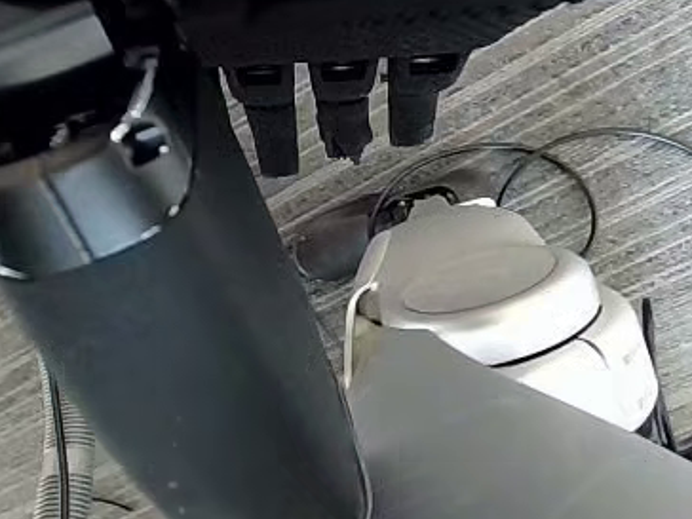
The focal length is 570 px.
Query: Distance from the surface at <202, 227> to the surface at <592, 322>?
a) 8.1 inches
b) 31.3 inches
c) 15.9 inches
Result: a
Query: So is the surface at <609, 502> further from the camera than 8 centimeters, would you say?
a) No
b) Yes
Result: b
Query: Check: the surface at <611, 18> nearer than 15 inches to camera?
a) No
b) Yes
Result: a
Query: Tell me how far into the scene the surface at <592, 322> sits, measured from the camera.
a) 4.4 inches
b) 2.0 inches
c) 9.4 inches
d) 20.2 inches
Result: c
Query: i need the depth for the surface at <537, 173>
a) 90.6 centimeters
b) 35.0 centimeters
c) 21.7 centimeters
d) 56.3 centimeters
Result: d
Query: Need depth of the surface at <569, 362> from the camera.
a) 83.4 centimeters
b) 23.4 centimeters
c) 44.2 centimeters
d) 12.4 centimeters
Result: b
